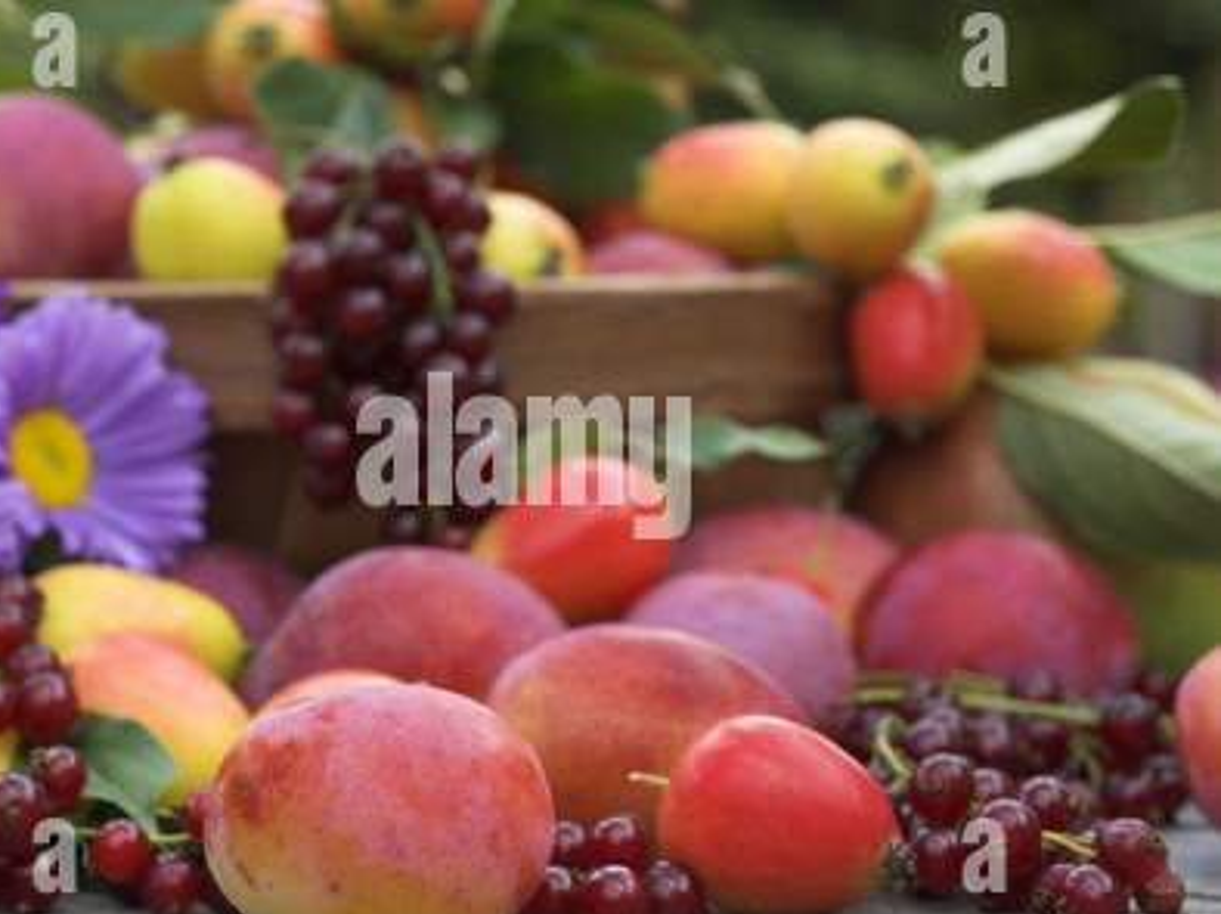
1. Okay, and how long is the cluster of dark berries at (x=385, y=311)? Give it in cm.
Maybe 6.9 centimetres.
2. Give me the range from the camera to the yellow apple at (x=162, y=701). Give it in cm.
Close to 45.0 centimetres.
3. Let's figure out how wide the cluster of dark berries at (x=385, y=311) is. Give it in cm.
Just about 4.1 centimetres.
4. Measure the width of the purple aster flower at (x=97, y=432) from the image. Give it in cm.
Around 5.0 centimetres across.
5. What is the Euclidean distance between the purple aster flower at (x=97, y=432) and the cluster of dark berries at (x=385, y=311)? Give it in cm.
Roughly 5.4 centimetres in a straight line.
